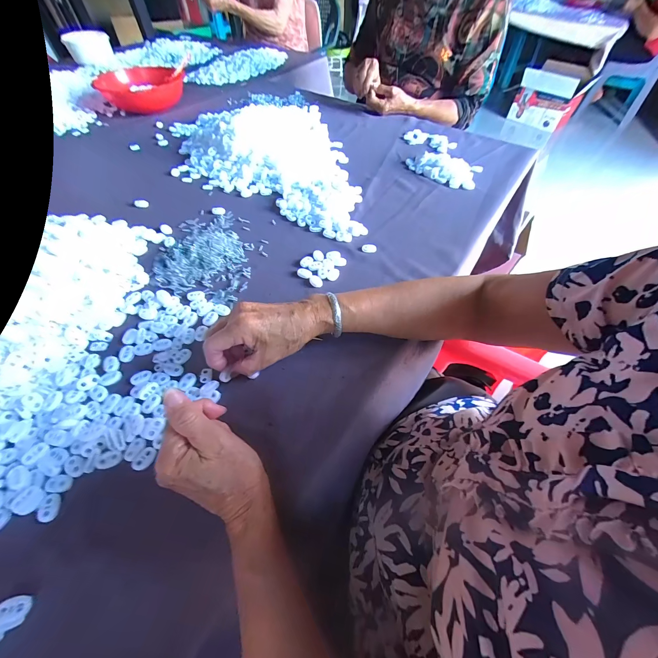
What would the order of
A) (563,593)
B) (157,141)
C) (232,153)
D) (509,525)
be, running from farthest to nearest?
(157,141) → (232,153) → (509,525) → (563,593)

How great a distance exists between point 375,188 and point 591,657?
64.0 cm

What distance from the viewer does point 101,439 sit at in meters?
0.292

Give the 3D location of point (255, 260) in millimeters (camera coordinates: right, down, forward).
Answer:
(-119, -110, 462)

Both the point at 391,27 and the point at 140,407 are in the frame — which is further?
the point at 391,27

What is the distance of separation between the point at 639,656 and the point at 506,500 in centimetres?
7.3

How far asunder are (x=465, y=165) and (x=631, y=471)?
676mm

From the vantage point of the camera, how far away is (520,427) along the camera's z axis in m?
0.212

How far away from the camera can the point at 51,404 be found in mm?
313

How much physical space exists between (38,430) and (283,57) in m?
1.445

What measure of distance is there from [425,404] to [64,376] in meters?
0.450

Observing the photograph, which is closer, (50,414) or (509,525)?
(509,525)

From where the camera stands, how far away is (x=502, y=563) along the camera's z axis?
14.7cm

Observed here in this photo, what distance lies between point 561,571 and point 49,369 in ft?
1.589

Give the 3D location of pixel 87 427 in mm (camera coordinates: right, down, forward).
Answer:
(-254, 104, 300)

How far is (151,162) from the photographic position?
653 mm

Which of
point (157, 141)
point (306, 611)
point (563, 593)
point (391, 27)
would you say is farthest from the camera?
point (391, 27)

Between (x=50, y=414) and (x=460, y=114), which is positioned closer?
(x=50, y=414)

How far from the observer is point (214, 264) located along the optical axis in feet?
1.460

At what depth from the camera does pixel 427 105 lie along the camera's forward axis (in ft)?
2.721

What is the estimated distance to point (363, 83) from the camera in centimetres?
79.4

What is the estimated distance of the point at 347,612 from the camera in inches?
10.28

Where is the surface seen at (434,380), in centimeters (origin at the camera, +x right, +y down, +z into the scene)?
(15.5, 7.6, 41.8)
